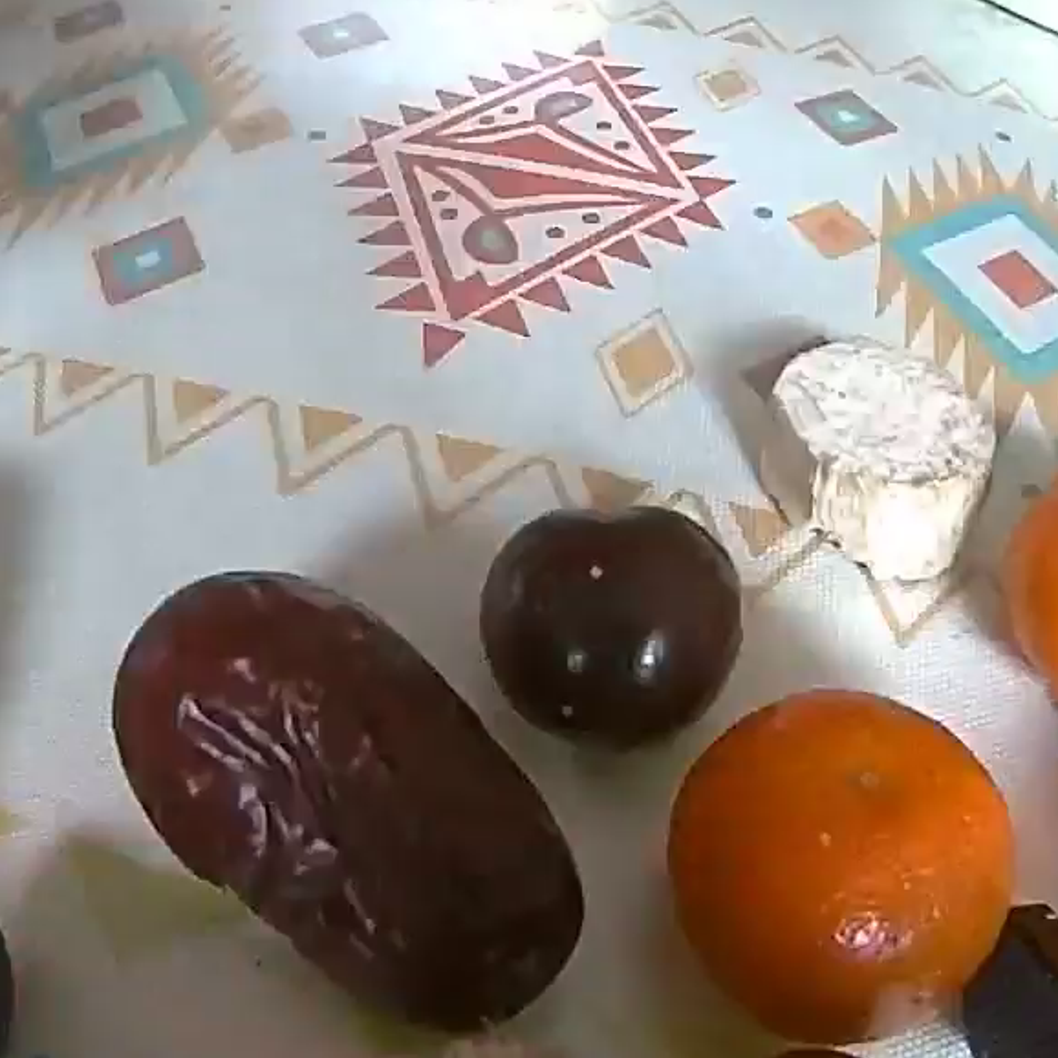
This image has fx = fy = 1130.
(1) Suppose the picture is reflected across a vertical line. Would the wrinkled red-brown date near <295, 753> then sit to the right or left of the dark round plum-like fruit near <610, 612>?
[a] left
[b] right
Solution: b
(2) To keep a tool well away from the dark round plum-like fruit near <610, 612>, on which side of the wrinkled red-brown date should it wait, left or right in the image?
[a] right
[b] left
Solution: b
